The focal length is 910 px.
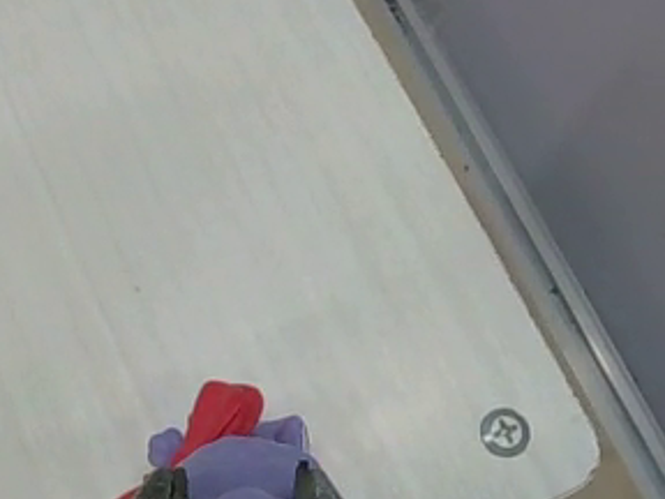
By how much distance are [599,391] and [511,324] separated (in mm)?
408

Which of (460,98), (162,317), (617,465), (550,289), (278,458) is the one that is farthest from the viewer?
(460,98)

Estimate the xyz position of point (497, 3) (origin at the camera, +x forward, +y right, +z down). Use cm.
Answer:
(64.5, 10.9, -16.2)

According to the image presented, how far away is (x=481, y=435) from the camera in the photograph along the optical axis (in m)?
0.217

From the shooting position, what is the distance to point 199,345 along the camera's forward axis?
218mm

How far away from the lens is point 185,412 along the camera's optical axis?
0.211m

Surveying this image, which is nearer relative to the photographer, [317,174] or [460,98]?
[317,174]

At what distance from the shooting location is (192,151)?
0.780ft

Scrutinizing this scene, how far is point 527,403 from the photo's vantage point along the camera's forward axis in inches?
8.72

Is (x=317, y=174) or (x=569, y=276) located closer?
(x=317, y=174)

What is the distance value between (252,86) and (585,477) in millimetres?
130

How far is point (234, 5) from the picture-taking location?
0.841ft

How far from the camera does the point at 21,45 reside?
244mm

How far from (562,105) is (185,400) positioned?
1.506 ft

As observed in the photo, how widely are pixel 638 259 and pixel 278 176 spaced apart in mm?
406

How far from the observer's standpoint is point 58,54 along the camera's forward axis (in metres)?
0.245

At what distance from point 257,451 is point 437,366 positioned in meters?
0.089

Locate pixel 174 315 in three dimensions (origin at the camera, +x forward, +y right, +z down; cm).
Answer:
(22.0, -3.9, 1.6)

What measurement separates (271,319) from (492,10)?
48.3cm

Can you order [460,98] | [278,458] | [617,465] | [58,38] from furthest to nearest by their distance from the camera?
[460,98]
[617,465]
[58,38]
[278,458]

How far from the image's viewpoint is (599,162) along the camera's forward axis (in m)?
0.595

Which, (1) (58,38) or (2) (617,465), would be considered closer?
(1) (58,38)

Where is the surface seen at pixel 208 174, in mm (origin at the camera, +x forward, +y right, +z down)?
(236, -32, -19)
